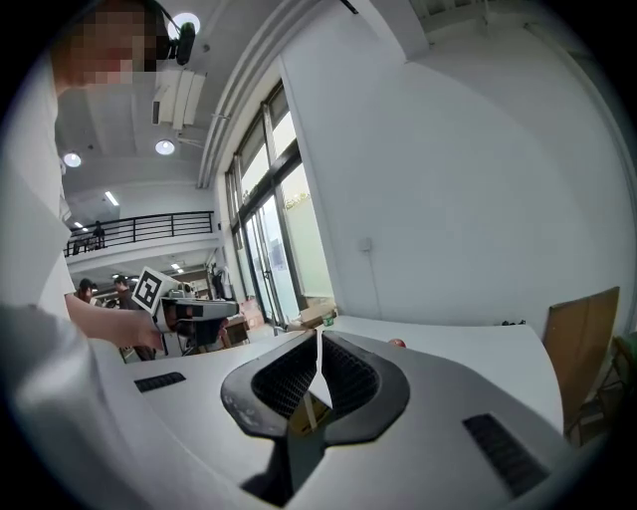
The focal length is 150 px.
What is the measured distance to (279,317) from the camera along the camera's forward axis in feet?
8.426

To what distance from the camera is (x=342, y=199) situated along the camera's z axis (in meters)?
1.018

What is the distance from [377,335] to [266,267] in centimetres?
224.5

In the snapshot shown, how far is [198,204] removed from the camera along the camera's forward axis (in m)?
4.002

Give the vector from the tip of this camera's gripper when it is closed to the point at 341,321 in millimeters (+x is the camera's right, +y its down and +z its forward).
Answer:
(170, 388, 883)

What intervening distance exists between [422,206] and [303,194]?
138.9cm

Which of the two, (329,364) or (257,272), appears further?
(257,272)

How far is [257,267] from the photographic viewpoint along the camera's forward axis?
9.650ft

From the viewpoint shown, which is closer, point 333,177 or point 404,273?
point 404,273

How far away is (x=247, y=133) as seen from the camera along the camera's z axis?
2.727m

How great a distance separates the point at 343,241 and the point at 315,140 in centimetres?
91.9

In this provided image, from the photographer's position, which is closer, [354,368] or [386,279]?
[354,368]

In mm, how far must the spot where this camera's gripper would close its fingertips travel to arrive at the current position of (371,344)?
46

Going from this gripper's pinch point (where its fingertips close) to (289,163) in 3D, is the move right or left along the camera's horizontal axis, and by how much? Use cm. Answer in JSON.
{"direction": "left", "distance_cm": 36.5}

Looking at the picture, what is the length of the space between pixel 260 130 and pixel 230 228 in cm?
256.9

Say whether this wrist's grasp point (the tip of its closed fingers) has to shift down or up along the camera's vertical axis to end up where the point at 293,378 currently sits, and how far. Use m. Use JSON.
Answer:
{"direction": "down", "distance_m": 0.022}

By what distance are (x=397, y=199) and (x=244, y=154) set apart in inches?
151.19

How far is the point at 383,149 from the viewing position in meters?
0.747

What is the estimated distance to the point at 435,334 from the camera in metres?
0.525

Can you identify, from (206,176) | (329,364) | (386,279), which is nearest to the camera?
(329,364)

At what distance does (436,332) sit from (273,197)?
2.357m

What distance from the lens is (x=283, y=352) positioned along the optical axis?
0.259ft

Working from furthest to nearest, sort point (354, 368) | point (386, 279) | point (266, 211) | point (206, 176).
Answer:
point (206, 176) → point (266, 211) → point (386, 279) → point (354, 368)

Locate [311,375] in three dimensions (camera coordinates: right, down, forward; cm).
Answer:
(-0.5, 8.5, 9.2)

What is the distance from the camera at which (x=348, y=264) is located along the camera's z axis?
1.065 m

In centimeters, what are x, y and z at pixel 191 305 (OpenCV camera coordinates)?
(-20.8, 7.8, 19.7)

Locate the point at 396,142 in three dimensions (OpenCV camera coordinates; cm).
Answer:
(45.1, -66.2, 68.5)
